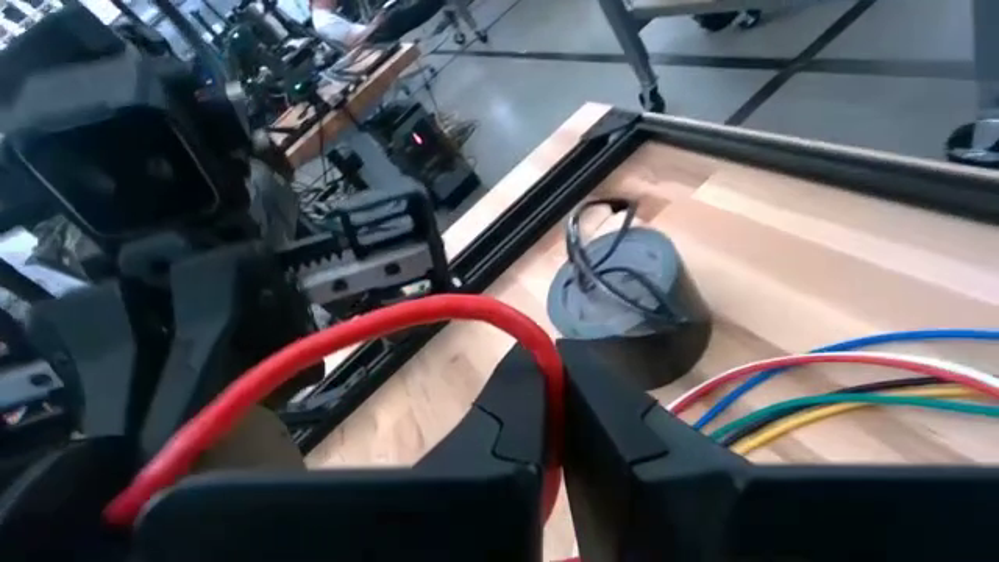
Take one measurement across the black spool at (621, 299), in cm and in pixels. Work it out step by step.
Actual size ≈ 12.0 cm
Opposite edges: (590, 242), (666, 383)
Apparent size = √((666 - 590)² + (383 - 242)²) = 160 px
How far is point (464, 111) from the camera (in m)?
3.69
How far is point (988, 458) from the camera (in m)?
0.25
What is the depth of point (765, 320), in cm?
36.3
